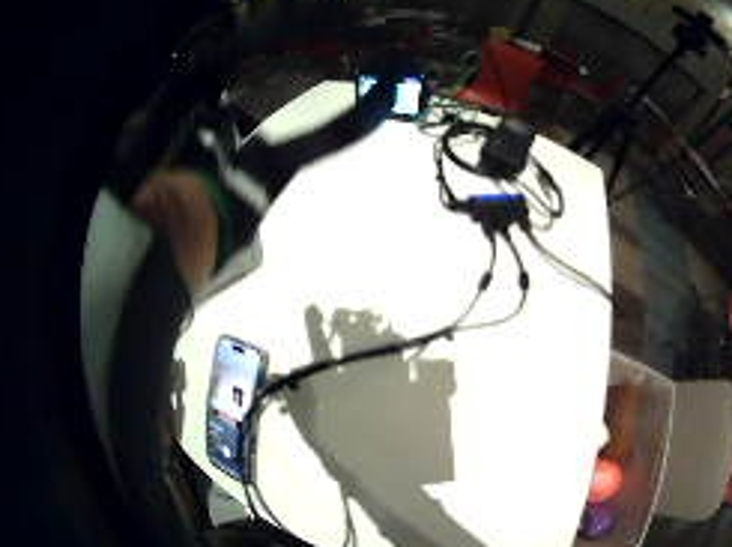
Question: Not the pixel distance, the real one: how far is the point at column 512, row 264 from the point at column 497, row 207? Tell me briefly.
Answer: I get 8.5 cm.

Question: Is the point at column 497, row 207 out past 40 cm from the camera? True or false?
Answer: false

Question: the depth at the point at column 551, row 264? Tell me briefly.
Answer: Estimated at 26.2 cm.

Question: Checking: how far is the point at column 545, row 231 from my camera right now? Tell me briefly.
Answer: Depth: 28.8 cm.

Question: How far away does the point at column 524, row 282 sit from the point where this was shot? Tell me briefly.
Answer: I'd say 24.7 cm.

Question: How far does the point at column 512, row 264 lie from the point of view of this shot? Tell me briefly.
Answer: It's 26.9 cm away.

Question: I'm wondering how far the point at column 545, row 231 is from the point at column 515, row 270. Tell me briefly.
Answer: approx 9.8 cm

